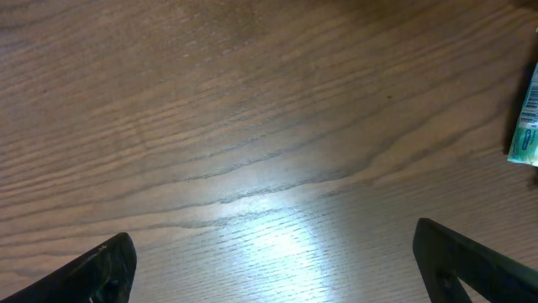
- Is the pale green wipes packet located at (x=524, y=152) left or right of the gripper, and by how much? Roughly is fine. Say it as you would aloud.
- Right by nineteen centimetres
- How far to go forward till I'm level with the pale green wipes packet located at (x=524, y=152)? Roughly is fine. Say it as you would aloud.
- Eleven centimetres
